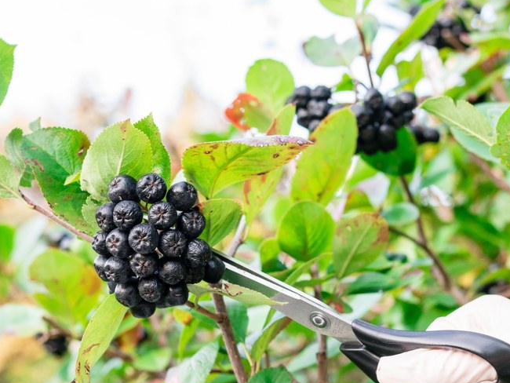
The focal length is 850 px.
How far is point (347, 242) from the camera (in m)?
0.530
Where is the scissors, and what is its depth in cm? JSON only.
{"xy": [391, 342], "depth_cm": 47.2}
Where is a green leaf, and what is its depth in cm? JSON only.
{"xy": [237, 161], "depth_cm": 42.1}
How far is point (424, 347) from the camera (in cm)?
46.5
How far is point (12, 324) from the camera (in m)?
0.689
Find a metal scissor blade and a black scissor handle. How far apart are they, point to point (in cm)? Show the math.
Metal scissor blade: at (289, 300), depth ≈ 46.2 cm
Black scissor handle: at (457, 341), depth ≈ 45.6 cm
Difference across the image ≈ 9.3 cm
Depth difference = 46.2 − 45.6 = 0.6 cm
Straight-line distance = √(difference across the image² + depth difference²) = √(9.3² + 0.6²) = 9.3 cm
